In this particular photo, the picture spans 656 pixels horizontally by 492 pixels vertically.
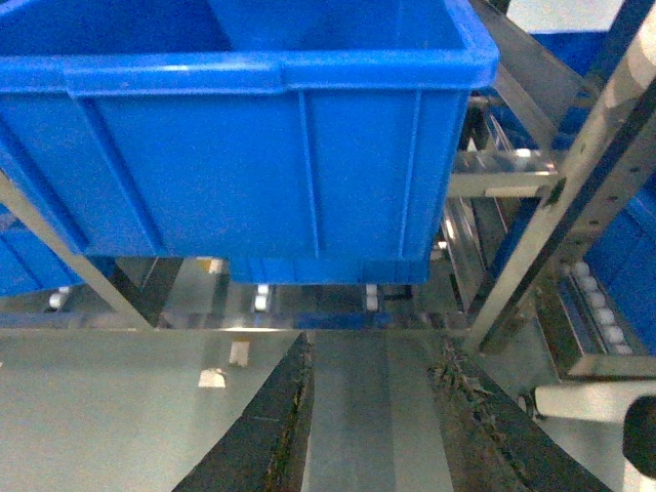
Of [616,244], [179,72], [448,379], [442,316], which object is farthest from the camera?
[442,316]

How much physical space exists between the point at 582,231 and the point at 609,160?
13.0 centimetres

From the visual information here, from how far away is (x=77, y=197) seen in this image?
0.30 metres

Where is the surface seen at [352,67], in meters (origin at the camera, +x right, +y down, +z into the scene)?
(0.008, -0.101, 0.218)

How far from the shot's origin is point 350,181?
0.925ft

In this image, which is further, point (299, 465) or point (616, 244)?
point (616, 244)

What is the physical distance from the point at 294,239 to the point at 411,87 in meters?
0.15

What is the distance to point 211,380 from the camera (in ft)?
3.30

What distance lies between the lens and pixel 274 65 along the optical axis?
0.22 meters

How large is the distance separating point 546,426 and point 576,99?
77.2 centimetres

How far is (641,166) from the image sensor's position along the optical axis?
496 millimetres

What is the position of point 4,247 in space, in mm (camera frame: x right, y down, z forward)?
(-626, -15, 766)

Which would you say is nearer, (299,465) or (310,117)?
(299,465)

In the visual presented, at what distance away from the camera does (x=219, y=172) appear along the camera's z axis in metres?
0.28

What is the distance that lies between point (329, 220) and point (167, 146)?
12.3 centimetres

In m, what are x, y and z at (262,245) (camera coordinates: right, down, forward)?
(-0.060, -0.008, 0.336)

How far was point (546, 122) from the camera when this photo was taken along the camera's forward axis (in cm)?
50.8

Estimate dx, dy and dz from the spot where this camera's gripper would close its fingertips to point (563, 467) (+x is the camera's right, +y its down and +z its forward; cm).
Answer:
(2.6, 1.0, -3.9)

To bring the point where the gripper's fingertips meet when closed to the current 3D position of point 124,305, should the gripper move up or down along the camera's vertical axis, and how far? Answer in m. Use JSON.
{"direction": "down", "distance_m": 0.069}

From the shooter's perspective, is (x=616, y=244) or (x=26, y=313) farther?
(x=26, y=313)

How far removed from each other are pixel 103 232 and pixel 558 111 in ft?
1.67

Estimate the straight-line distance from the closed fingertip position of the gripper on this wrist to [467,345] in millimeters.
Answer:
814

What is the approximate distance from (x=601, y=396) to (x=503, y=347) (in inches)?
12.27

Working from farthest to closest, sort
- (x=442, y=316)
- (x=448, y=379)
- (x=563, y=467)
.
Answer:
1. (x=442, y=316)
2. (x=448, y=379)
3. (x=563, y=467)

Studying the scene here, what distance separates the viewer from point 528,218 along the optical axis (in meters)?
0.56

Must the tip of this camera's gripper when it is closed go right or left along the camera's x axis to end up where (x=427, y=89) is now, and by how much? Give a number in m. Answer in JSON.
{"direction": "right", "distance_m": 0.043}

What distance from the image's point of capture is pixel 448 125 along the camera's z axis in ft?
0.82
